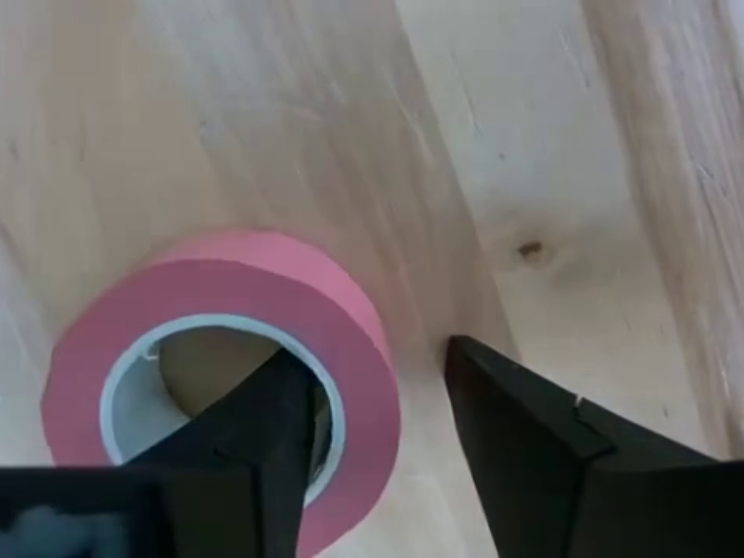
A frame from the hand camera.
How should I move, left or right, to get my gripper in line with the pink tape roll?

left

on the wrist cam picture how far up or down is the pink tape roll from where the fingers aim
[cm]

up 2.6

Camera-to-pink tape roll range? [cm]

8.3

